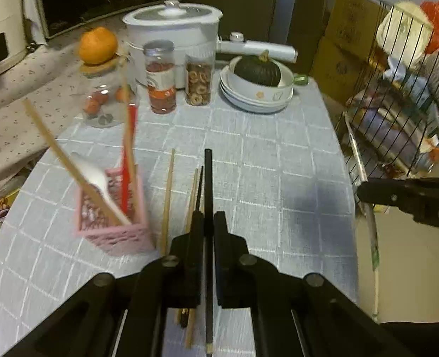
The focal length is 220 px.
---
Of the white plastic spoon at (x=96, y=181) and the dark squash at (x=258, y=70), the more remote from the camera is the dark squash.
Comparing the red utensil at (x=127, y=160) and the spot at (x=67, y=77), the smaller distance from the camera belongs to the red utensil at (x=127, y=160).
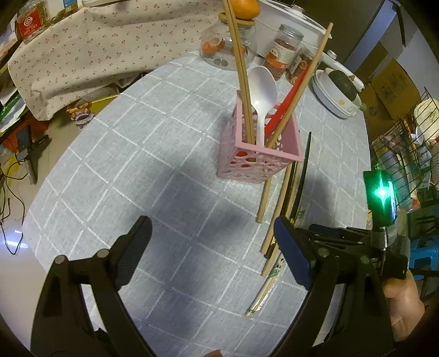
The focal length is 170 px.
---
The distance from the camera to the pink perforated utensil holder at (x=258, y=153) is 0.157 m.
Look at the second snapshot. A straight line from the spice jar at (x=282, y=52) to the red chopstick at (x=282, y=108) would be 0.231 m long.
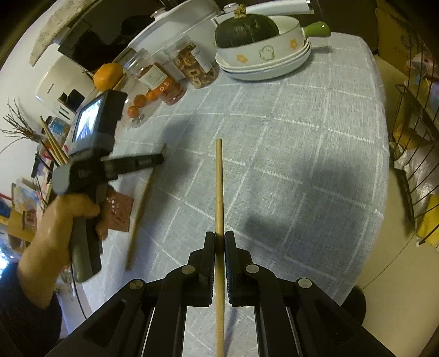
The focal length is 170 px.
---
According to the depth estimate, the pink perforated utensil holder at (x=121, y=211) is 0.263 m from the camera.
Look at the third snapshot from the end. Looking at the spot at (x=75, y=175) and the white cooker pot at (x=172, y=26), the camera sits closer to the spot at (x=75, y=175).
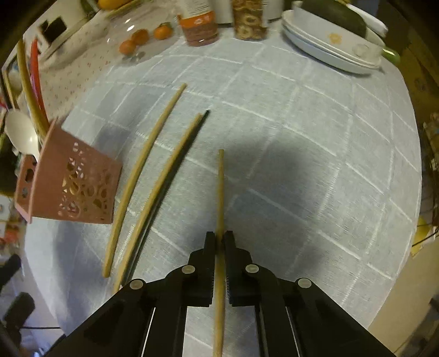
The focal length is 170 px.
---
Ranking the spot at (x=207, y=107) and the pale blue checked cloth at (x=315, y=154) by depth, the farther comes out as the spot at (x=207, y=107).
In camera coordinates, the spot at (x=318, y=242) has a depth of 0.119 m.
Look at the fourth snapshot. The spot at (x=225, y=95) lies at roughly 0.160 m from the camera.
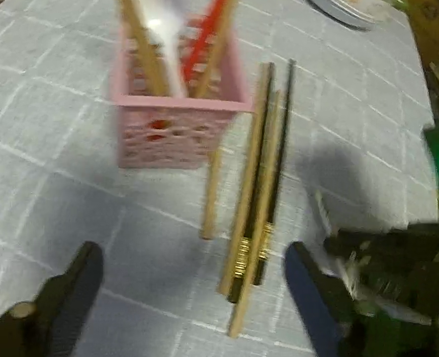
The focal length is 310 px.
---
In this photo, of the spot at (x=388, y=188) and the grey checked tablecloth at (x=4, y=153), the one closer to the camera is the grey checked tablecloth at (x=4, y=153).
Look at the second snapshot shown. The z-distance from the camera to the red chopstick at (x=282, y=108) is 0.174 m.
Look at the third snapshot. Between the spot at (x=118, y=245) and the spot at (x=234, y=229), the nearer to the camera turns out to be the spot at (x=234, y=229).
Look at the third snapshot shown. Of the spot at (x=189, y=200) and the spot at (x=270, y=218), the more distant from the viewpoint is the spot at (x=189, y=200).
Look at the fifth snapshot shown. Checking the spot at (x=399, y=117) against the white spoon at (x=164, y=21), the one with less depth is the white spoon at (x=164, y=21).
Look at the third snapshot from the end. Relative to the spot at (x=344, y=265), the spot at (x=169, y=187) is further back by 0.135 m.
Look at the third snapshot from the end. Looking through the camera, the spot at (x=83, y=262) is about 0.125 m away.
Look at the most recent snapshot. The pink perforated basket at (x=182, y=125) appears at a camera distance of 0.183 m.
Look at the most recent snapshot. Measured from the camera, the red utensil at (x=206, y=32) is 0.183 m away.
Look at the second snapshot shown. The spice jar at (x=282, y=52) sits 0.279 m from the camera.
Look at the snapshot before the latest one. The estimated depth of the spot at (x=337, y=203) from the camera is 0.122 m.
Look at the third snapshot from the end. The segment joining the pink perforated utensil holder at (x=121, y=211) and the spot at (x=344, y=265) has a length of 0.327 m.
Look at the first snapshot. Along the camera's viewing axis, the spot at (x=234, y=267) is 0.076 m out.
